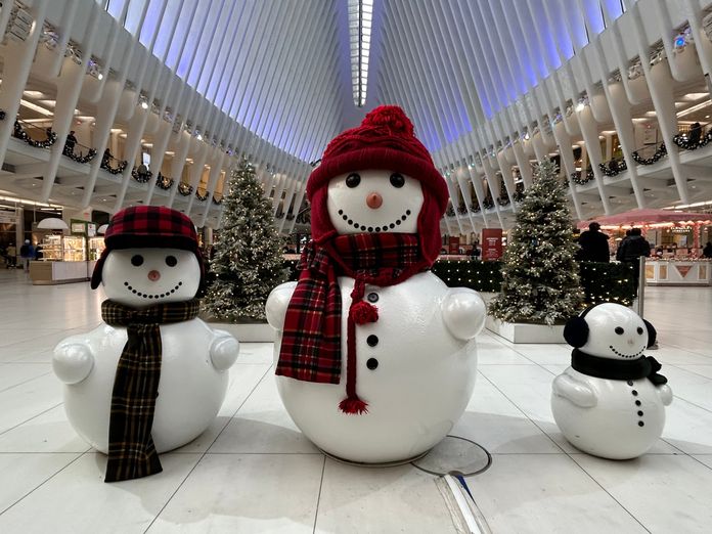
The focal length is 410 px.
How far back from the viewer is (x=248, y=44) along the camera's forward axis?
2411 centimetres

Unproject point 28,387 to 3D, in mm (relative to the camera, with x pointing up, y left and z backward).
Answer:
(-1074, 2930, -3705)

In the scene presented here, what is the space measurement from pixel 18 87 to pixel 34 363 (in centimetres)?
1092

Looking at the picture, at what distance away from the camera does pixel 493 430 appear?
2785 millimetres

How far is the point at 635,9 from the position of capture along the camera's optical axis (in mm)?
12336

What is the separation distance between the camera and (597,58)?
1445cm

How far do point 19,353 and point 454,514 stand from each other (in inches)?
214

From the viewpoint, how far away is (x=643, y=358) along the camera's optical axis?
2.31m

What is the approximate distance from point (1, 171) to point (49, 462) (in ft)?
46.7

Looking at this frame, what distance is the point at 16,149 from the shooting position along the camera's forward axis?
38.7 ft

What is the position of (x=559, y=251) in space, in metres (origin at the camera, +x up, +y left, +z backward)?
(0.22, -2.79, -5.70)

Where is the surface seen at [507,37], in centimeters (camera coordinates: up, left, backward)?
(1165, -771, -2103)

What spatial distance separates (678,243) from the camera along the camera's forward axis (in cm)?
2408

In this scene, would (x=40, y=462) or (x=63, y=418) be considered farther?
(x=63, y=418)

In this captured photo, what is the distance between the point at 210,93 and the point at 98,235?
9.72 metres

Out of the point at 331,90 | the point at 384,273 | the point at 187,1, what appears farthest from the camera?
the point at 331,90

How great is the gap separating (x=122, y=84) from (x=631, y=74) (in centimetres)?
1765

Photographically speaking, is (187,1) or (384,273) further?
(187,1)

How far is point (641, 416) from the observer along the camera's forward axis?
7.17ft

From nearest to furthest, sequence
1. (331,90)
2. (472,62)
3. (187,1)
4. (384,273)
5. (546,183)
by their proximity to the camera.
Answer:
(384,273) < (546,183) < (187,1) < (472,62) < (331,90)

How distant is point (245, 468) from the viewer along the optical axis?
226cm

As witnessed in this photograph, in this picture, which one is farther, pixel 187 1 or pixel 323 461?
pixel 187 1

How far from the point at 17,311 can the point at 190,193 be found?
15391 mm
